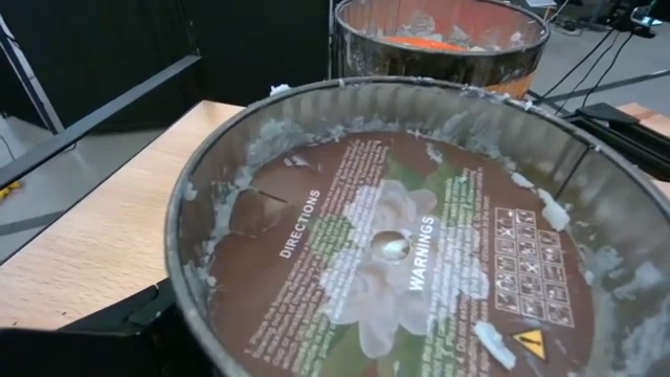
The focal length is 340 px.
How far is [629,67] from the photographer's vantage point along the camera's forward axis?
8.883 feet

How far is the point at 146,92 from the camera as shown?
207mm

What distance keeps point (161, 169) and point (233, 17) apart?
1904mm

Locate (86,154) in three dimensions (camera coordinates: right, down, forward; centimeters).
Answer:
(-141.8, -21.5, 189.1)

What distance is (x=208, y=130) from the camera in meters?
0.224

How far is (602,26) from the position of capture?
11.095ft

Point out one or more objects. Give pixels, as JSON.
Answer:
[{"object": "emptied candle tin", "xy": [419, 230]}]

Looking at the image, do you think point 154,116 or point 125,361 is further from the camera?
point 154,116

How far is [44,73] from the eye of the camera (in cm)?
179.3

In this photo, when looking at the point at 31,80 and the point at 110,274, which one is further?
the point at 31,80

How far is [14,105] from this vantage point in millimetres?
2031

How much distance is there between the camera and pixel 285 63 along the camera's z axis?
209.5 centimetres

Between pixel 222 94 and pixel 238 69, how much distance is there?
17.6cm

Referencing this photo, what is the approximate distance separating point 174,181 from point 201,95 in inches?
79.01

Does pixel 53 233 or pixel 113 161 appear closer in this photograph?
pixel 53 233

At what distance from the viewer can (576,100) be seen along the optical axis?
2.340 m

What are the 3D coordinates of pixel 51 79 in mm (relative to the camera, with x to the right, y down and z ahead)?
(-1545, -613, 1810)

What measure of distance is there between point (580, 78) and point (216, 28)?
265.8cm
